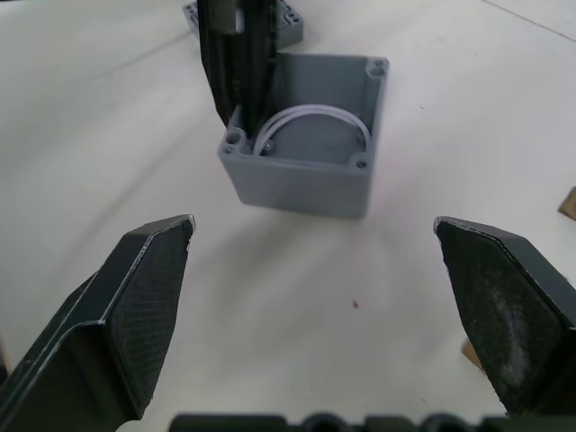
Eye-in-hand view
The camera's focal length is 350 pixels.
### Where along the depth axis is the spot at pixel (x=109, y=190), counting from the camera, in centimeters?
20.9 cm

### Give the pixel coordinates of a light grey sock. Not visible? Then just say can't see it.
can't see it

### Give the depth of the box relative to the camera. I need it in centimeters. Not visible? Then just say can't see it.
15.0 cm

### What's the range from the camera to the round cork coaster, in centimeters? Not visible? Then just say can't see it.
can't see it

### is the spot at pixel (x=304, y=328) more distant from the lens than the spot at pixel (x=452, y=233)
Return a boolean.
true

